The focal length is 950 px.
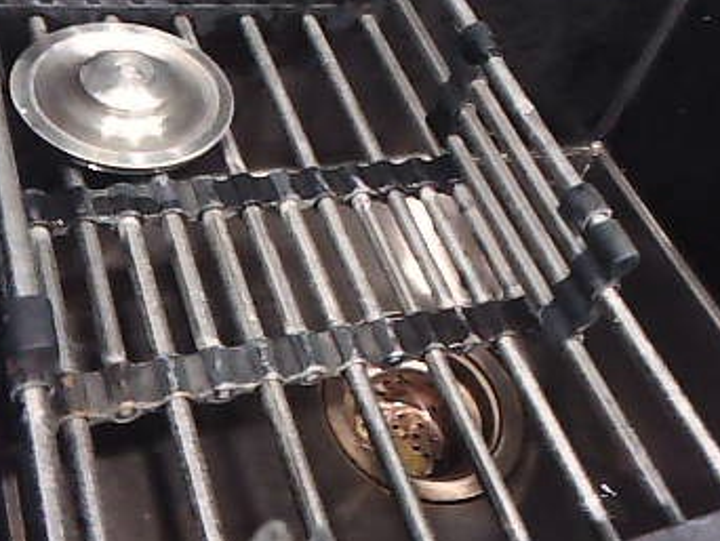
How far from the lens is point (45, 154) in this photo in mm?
366

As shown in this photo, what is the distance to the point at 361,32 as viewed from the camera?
48.6 centimetres

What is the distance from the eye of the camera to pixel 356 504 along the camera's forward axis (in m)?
0.487

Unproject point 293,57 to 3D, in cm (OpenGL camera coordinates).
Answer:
(-3.3, 10.6, -47.0)

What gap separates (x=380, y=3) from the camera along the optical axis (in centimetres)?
47.4

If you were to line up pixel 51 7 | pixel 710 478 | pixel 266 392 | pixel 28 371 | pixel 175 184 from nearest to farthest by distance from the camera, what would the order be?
pixel 28 371 → pixel 710 478 → pixel 266 392 → pixel 175 184 → pixel 51 7

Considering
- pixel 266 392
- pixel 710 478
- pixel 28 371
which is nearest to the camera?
pixel 28 371

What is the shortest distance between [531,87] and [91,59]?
1.037 feet

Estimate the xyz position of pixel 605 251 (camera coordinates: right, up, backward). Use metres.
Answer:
(0.085, 0.007, -0.330)

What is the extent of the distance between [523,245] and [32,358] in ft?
0.667

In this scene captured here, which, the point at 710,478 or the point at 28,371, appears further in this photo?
the point at 710,478

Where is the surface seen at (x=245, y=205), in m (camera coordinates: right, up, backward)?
(-0.046, 0.026, -0.380)

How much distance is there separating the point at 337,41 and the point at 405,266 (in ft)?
0.480

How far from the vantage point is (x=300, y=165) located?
405 mm

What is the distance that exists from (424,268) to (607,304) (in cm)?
8.1

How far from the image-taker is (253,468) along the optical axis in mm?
461

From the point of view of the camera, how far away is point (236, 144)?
1.379 feet

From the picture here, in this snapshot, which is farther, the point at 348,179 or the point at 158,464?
the point at 158,464

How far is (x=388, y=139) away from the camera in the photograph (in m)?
0.448

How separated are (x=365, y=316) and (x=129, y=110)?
12.3cm

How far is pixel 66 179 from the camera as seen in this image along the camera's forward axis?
36.3 cm

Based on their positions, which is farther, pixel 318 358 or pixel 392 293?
pixel 392 293

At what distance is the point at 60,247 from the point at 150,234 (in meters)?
0.035
